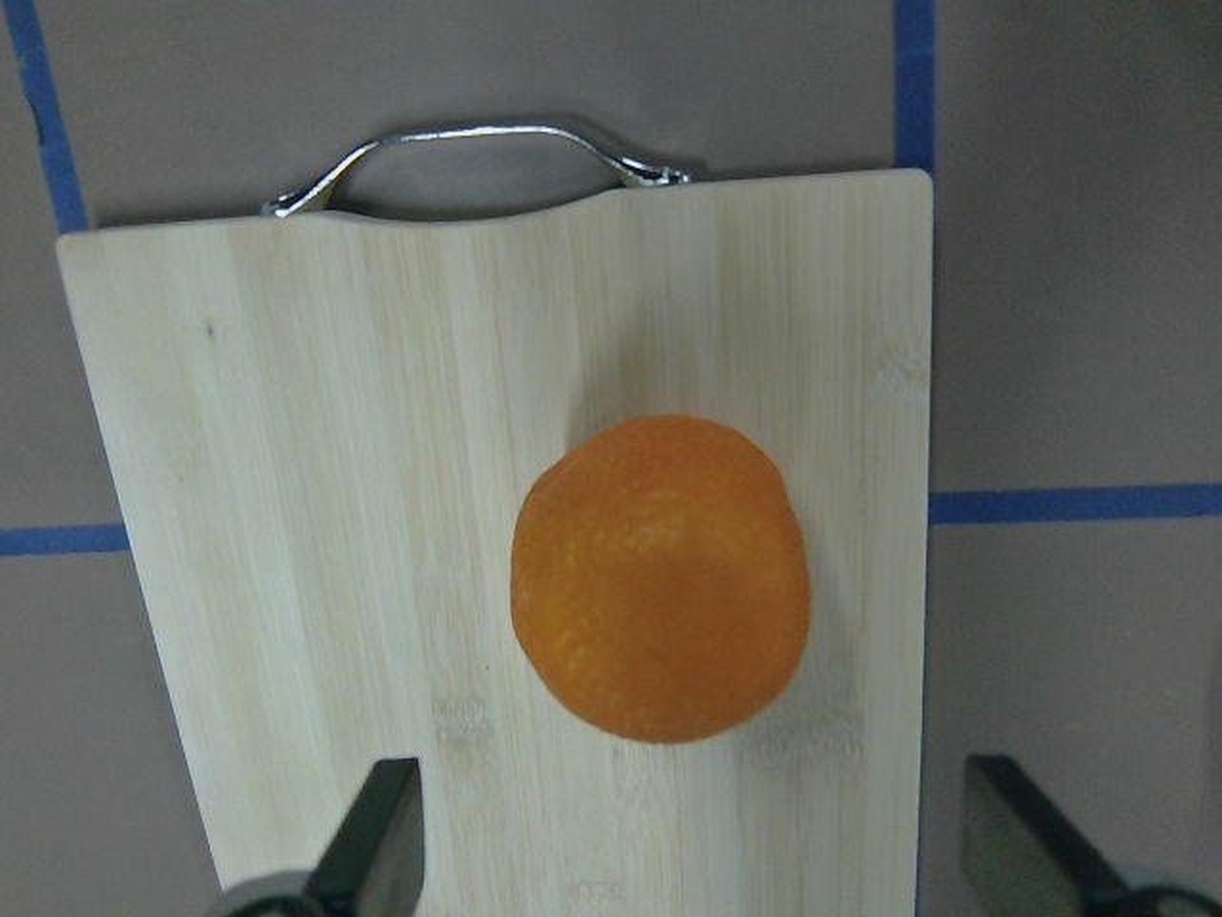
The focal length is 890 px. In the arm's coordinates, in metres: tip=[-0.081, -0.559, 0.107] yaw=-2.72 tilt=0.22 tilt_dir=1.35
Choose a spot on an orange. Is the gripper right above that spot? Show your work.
Orange: at (663, 579)
Spot straight below the gripper: (692, 697)
Offset right in the picture: about -0.006 m
Offset up in the picture: about 0.026 m
Picture right, in the arm's axes = (cos(yaw), sin(yaw)) = (cos(-2.72), sin(-2.72)) = (-0.912, -0.409)
Picture up, in the arm's axes = (-sin(yaw), cos(yaw)) = (0.409, -0.912)
Move = offset right * picture right + offset up * picture up = -0.006 * (-0.912, -0.409) + 0.026 * (0.409, -0.912) = (0.016, -0.021) m
Goal = tip + move = (-0.081, -0.559) + (0.016, -0.021) = (-0.065, -0.580) m
Distance to move = sqrt(0.016^2 + (-0.021)^2) = 0.026 m
Lined up (within 0.02 m)? 0.026 >= 0.02, so no
